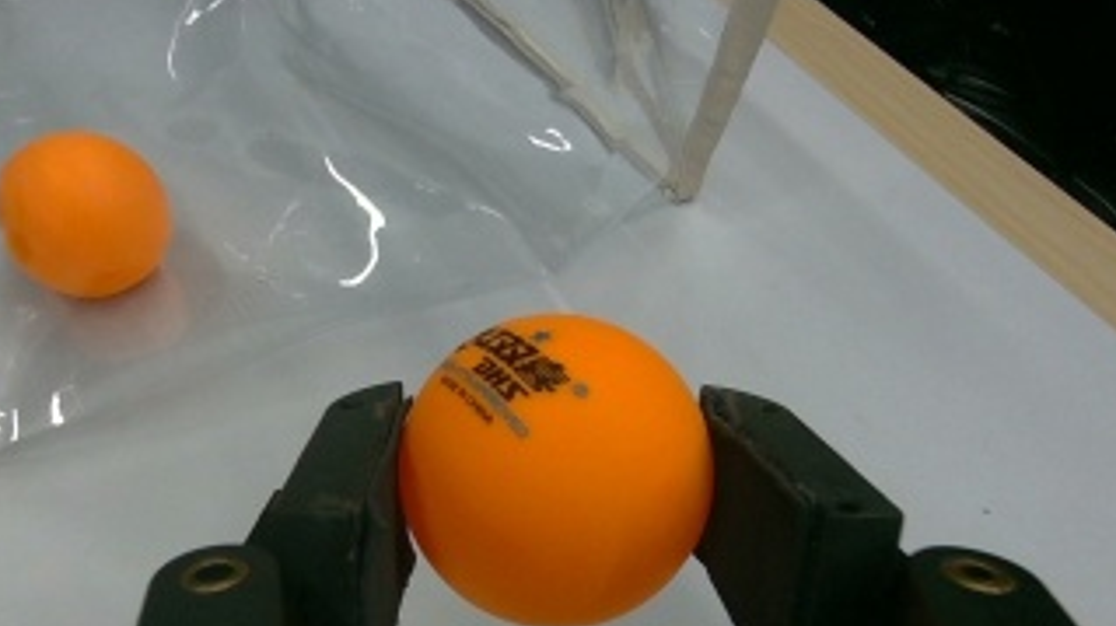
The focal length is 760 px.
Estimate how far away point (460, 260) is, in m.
0.23
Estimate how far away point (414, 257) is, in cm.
22.9
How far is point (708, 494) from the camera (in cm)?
8.1
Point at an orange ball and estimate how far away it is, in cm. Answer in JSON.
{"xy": [554, 466], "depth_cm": 7.0}
